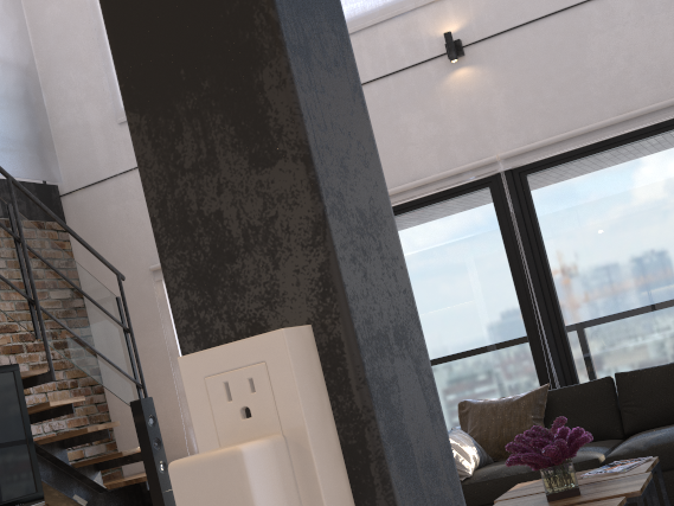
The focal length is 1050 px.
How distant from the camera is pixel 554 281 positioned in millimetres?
6463

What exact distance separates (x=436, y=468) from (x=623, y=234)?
597cm

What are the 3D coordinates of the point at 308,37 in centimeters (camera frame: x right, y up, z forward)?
(-1, 11, 57)

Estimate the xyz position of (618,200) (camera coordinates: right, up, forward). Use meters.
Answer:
(1.71, 0.32, 6.31)

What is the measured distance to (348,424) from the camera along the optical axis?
513mm

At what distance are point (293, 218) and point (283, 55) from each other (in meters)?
0.08

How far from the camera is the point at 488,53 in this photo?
259 inches

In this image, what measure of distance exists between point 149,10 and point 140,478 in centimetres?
629

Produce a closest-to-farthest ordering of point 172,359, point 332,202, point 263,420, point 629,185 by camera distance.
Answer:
point 263,420 → point 332,202 → point 629,185 → point 172,359

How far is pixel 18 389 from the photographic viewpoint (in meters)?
5.59

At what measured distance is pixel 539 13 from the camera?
21.2 feet

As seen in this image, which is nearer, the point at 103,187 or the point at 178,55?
the point at 178,55

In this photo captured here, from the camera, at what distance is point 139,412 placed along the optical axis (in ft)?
20.7

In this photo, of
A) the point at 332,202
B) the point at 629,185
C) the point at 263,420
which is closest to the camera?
the point at 263,420

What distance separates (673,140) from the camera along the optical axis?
20.3 feet

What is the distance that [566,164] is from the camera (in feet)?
21.1

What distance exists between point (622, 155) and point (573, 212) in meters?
0.45

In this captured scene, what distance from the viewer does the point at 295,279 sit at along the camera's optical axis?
0.53 meters

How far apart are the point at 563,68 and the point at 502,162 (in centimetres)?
67

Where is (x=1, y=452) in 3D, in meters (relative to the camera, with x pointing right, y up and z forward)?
(-1.70, -1.01, 5.38)

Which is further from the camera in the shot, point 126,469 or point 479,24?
point 126,469

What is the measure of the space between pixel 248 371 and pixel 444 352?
632 centimetres

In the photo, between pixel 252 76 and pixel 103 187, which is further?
pixel 103 187
